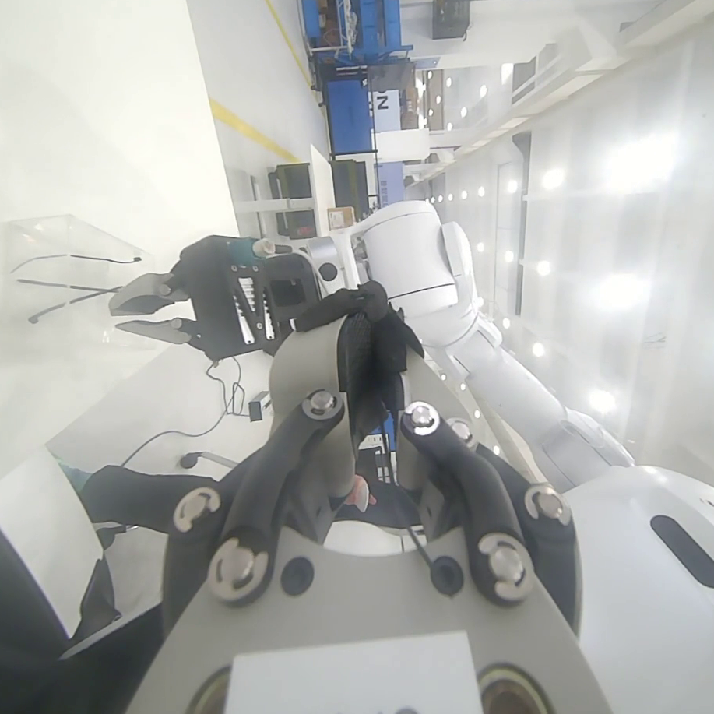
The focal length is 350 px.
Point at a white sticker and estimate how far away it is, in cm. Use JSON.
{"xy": [412, 689], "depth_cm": 4.8}
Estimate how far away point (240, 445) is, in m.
2.039
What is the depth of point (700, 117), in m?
3.739
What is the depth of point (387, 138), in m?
5.691
